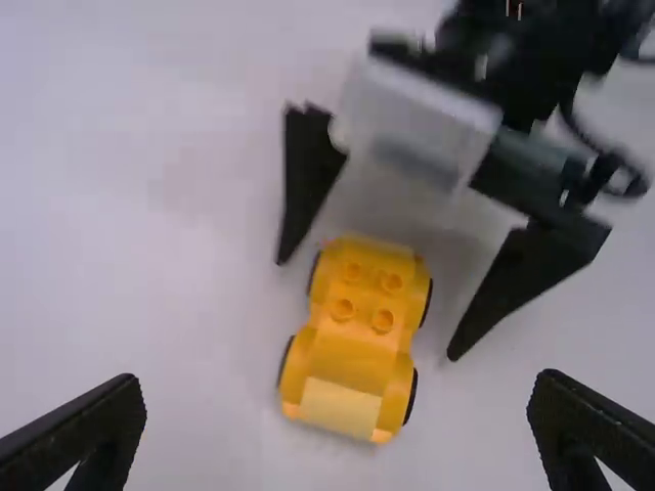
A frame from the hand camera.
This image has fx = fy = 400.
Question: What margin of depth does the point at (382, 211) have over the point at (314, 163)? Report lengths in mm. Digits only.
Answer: 71

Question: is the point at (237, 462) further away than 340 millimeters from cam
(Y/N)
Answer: N

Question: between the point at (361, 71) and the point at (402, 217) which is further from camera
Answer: point at (402, 217)

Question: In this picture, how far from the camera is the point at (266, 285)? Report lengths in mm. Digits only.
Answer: 228

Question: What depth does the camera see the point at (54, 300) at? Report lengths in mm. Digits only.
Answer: 220

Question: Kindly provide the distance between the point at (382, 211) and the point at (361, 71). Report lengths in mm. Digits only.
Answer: 145

